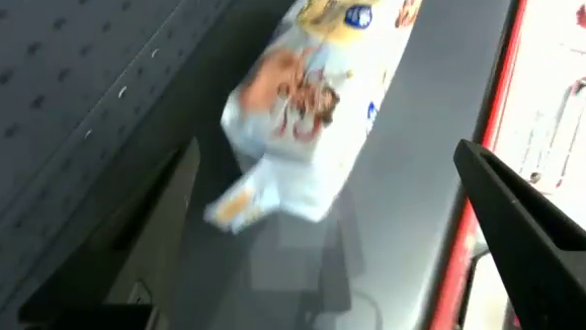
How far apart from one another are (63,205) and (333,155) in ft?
0.787

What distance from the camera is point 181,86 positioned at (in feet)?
1.162

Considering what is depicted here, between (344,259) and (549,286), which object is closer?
(549,286)

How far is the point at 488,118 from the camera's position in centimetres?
27.2

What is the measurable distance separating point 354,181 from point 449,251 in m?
0.086

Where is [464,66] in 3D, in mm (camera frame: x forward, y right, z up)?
(298, 156, 90)

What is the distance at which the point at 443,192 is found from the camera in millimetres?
253

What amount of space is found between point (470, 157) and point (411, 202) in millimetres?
146

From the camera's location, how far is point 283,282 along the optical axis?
0.249 meters

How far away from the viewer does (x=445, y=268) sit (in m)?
0.234

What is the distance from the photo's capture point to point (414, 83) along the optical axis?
29.7cm

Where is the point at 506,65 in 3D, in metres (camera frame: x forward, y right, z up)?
(0.289, 0.190, 0.089)

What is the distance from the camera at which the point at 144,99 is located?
1.089 feet

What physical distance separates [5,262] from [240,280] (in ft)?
0.580

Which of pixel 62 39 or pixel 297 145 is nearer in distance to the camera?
pixel 297 145

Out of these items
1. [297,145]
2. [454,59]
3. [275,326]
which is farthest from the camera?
[454,59]

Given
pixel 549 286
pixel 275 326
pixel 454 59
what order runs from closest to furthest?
pixel 549 286 → pixel 275 326 → pixel 454 59

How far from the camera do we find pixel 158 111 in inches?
13.48

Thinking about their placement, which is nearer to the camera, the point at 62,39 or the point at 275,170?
the point at 275,170

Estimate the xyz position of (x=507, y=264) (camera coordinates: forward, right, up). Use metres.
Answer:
(0.093, 0.061, -0.028)

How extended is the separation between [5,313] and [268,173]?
239mm

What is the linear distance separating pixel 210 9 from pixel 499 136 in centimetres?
31.8

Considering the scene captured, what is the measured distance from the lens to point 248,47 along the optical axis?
362mm
